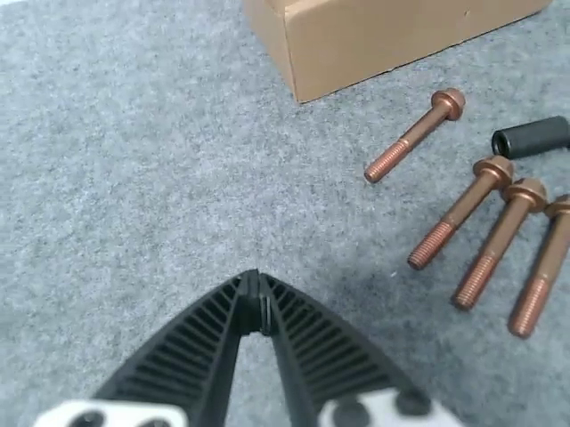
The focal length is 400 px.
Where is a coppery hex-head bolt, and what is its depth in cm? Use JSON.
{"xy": [448, 102], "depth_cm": 23.6}
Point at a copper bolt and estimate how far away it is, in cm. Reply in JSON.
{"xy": [493, 171], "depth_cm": 20.9}
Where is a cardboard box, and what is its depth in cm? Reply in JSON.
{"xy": [327, 44], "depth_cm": 23.7}
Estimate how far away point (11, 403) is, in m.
0.201
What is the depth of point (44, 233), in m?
0.249
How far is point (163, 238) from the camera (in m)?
0.234
